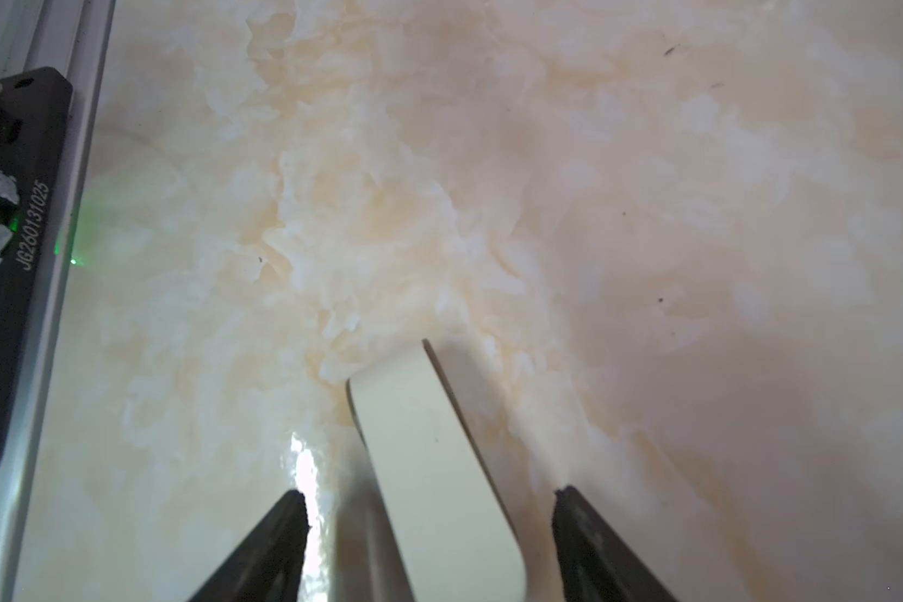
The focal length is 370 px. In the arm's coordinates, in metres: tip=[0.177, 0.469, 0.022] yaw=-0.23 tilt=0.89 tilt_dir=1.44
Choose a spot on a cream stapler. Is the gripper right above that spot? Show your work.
Cream stapler: pixel (417, 425)
Going straight down, the gripper lands at: (423, 509)
Error right in the picture ≈ 0.001 m
Error up in the picture ≈ 0.018 m
Picture right, in the arm's axes = (cos(yaw), sin(yaw)) = (cos(-0.23), sin(-0.23)) = (0.974, -0.228)
Picture up, in the arm's axes = (-sin(yaw), cos(yaw)) = (0.228, 0.974)
Move = error right * picture right + error up * picture up = 0.001 * (0.974, -0.228) + 0.018 * (0.228, 0.974) = (0.005, 0.017) m
Target = tip + move = (0.177, 0.469) + (0.005, 0.017) = (0.182, 0.486) m
Distance to move = sqrt(0.005^2 + 0.017^2) = 0.018 m
Lined up (within 0.02 m)? 0.018 < 0.02, so yes
